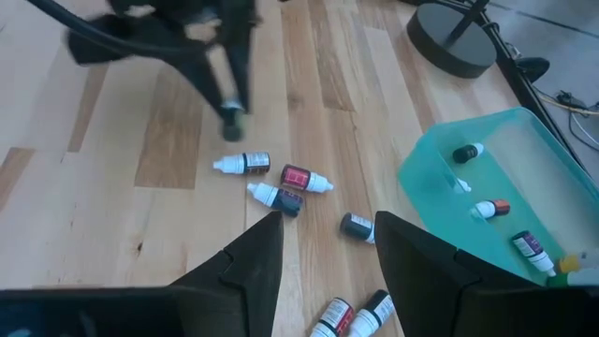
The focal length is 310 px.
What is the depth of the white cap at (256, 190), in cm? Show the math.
True size ≈ 2.6 cm
Opposite edges: (247, 186), (274, 198)
Size in the image = √((274 - 247)² + (198 - 186)²) = 30 px
Depth = focal length · true size / size in the image = 310 · 2.6 / 30 = 26.9 cm
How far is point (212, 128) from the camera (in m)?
0.290
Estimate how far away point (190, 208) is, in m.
0.245
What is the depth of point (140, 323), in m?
0.036
